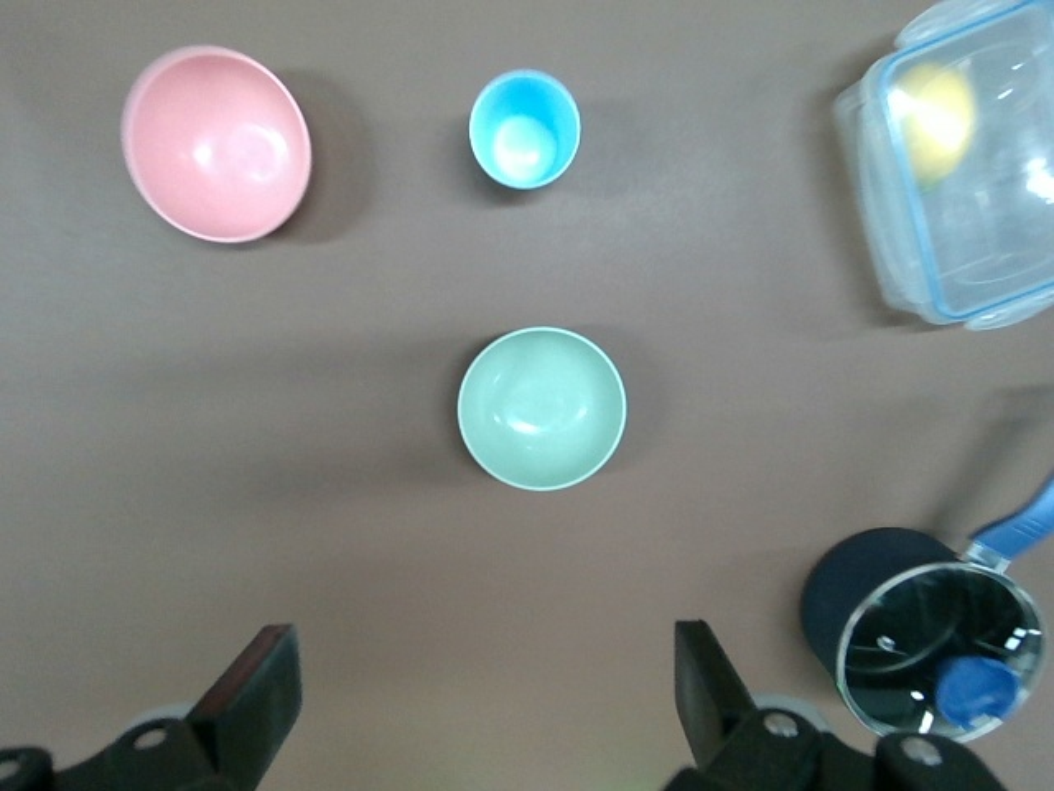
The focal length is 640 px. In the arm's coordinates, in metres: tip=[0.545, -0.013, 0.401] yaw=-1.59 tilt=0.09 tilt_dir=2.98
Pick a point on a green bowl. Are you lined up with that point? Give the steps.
Green bowl: pixel (544, 396)
Spot straight below the gripper: (519, 377)
Error right in the image ≈ 0.020 m
Error up in the image ≈ -0.018 m
Image right, in the arm's axes = (cos(yaw), sin(yaw)) = (cos(-1.59), sin(-1.59)) = (-0.019, -1.000)
Image up, in the arm's axes = (-sin(yaw), cos(yaw)) = (1.000, -0.019)
Move = error right * image right + error up * image up = 0.020 * (-0.019, -1.000) + (-0.018) * (1.000, -0.019) = (-0.018, -0.020) m
Target = tip + move = (0.545, -0.013) + (-0.018, -0.020) = (0.527, -0.033) m
Distance to move = sqrt((-0.018)^2 + (-0.020)^2) = 0.027 m
Lined up (within 0.02 m)? 0.027 >= 0.02, so no
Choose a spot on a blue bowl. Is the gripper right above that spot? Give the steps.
Blue bowl: pixel (524, 124)
Spot straight below the gripper: (519, 377)
Error right in the image ≈ 0.006 m
Error up in the image ≈ 0.201 m
Image right, in the arm's axes = (cos(yaw), sin(yaw)) = (cos(-1.59), sin(-1.59)) = (-0.019, -1.000)
Image up, in the arm's axes = (-sin(yaw), cos(yaw)) = (1.000, -0.019)
Move = error right * image right + error up * image up = 0.006 * (-0.019, -1.000) + 0.201 * (1.000, -0.019) = (0.201, -0.010) m
Target = tip + move = (0.545, -0.013) + (0.201, -0.010) = (0.746, -0.023) m
Distance to move = sqrt(0.201^2 + (-0.010)^2) = 0.201 m
Lined up (within 0.02 m)? 0.201 >= 0.02, so no
